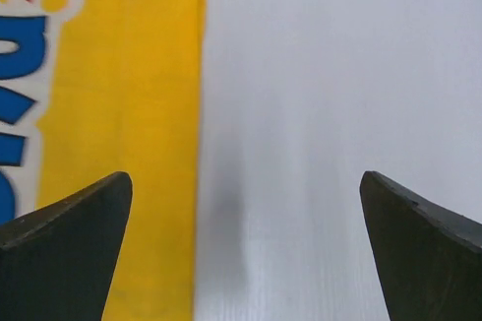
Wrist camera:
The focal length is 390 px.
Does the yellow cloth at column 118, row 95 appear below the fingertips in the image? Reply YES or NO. NO
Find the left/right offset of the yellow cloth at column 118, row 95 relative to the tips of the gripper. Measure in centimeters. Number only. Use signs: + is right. -7.9
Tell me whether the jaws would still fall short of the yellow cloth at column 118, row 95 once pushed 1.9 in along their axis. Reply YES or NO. YES
